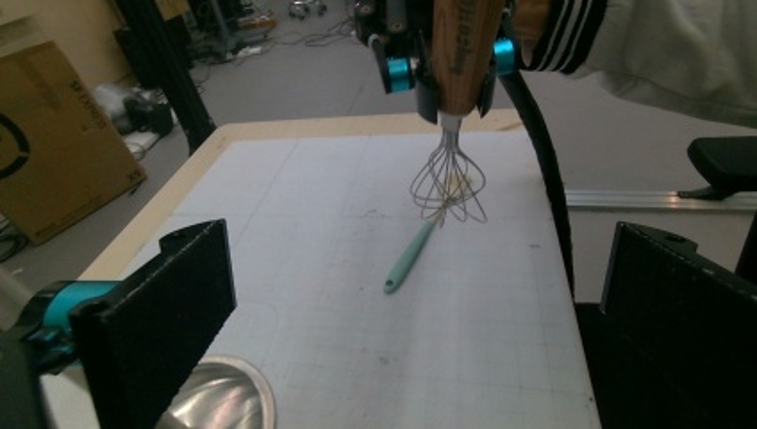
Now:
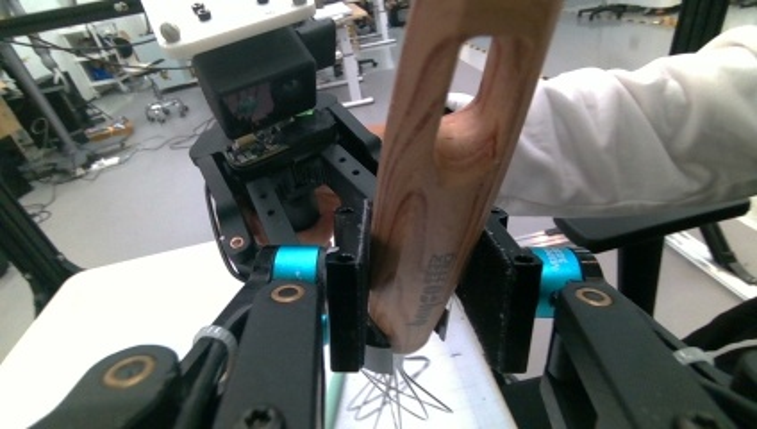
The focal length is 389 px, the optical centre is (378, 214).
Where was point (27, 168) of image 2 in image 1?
[191, 48]
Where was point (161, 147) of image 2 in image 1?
[297, 43]
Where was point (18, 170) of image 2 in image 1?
[185, 48]
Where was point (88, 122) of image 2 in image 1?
[240, 12]
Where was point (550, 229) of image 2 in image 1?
[686, 191]
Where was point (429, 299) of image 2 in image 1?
moved
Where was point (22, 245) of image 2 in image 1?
[185, 104]
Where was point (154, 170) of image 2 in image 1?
[289, 64]
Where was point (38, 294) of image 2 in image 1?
[192, 147]
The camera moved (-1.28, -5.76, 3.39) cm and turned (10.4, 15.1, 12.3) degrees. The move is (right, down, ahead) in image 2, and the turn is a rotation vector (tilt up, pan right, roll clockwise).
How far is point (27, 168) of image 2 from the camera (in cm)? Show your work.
Match in image 1: (191, 48)
Lens distortion: small
Without the rotation = (191, 48) rotated by (-10.4, -15.1, -12.3) degrees = (29, 163)
Disparity in y = 163 - 168 = -5 px, too small to triangulate
Depth ≈ 283.3 cm
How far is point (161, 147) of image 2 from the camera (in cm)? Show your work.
Match in image 1: (297, 43)
Lens distortion: small
Without the rotation = (297, 43) rotated by (-10.4, -15.1, -12.3) degrees = (160, 141)
Disparity in y = 141 - 147 = -6 px, too small to triangulate
Depth ≈ 293.2 cm
